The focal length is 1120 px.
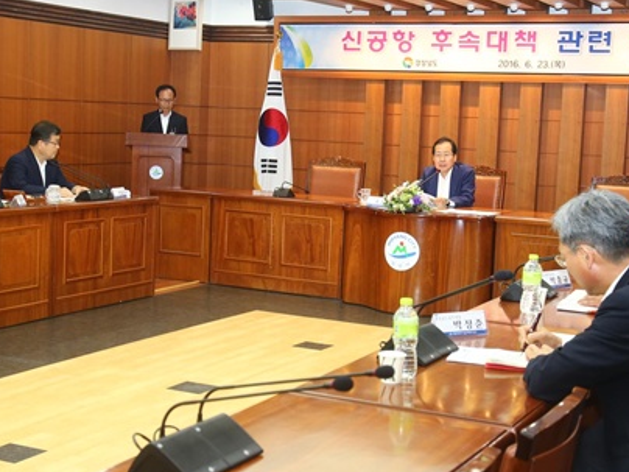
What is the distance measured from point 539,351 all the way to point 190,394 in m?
2.72

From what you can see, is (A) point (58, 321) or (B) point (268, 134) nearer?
(A) point (58, 321)

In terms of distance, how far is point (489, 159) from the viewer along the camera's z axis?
10.7m

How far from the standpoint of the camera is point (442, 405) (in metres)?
2.98

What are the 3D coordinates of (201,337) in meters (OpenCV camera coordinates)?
(-0.72, 0.65, 7.20)

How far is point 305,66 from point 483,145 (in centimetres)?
195

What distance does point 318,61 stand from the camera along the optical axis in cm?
1111

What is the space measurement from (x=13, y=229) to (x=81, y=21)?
4.31 meters

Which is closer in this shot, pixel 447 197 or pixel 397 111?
pixel 447 197

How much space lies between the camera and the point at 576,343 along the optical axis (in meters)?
2.80

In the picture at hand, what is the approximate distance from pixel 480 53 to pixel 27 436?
6.60 meters

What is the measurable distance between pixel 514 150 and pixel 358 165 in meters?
2.01

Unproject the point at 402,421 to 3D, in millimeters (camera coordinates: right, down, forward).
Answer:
(221, 466, 2818)

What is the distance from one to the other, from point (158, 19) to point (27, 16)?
1993 millimetres

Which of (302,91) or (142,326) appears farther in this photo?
(302,91)

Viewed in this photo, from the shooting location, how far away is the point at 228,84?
1221 centimetres

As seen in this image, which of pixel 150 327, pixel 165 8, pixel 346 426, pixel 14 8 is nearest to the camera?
pixel 346 426

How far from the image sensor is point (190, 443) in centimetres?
234

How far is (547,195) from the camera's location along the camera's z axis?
1057 centimetres

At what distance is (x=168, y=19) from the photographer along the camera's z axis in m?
12.2

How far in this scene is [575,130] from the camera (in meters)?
10.2

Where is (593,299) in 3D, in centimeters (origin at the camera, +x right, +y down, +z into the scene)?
(113, 26, 453)

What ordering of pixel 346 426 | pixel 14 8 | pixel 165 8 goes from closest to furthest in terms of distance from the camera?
1. pixel 346 426
2. pixel 14 8
3. pixel 165 8
